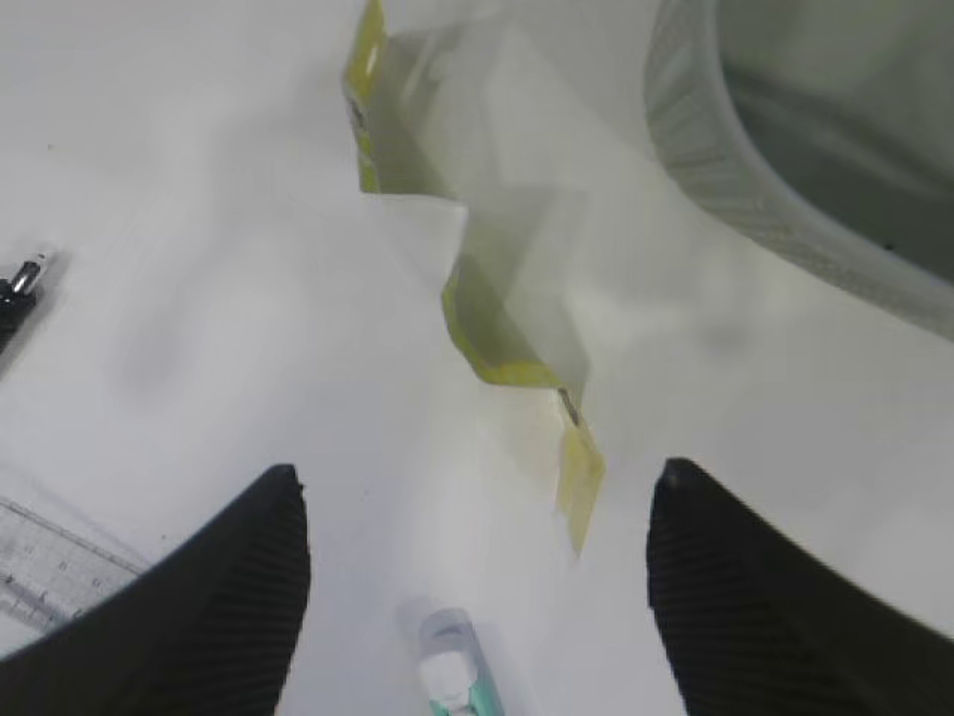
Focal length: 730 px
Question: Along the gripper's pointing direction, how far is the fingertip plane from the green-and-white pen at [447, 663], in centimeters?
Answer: I'd say 4.5 cm.

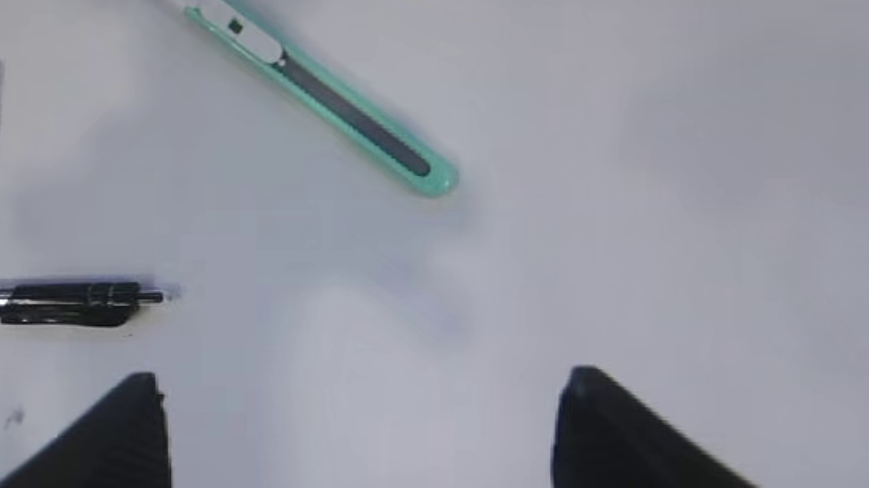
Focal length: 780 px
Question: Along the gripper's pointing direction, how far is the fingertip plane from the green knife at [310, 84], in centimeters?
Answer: I'd say 18.1 cm.

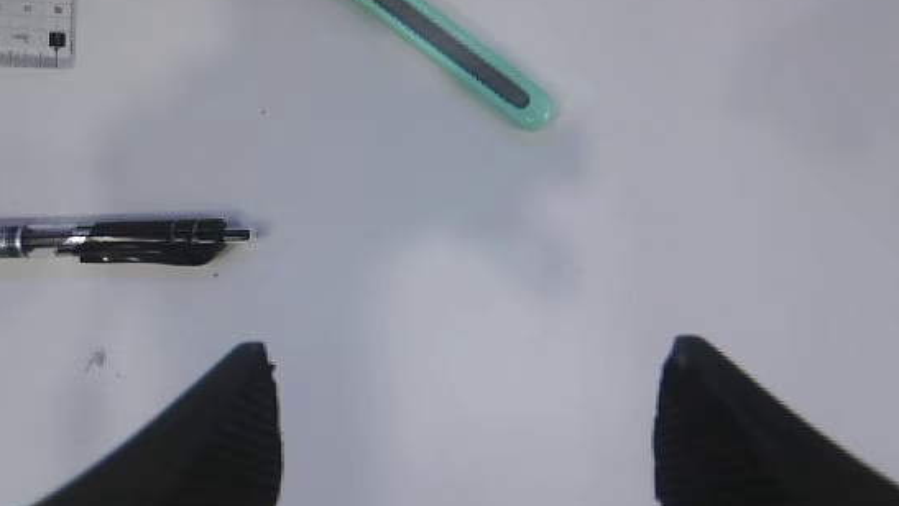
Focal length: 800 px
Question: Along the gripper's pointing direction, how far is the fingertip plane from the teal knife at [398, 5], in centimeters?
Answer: I'd say 18.2 cm.

